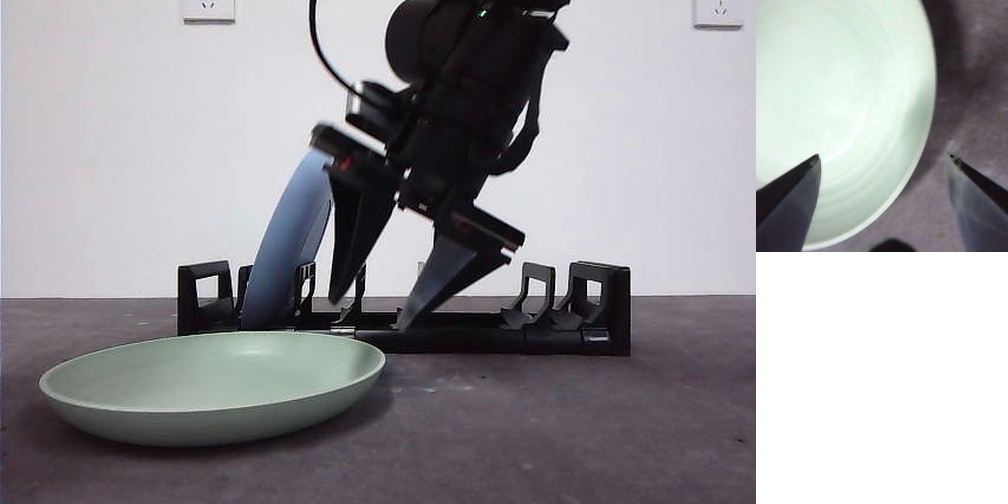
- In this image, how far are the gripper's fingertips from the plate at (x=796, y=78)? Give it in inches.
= 4.1
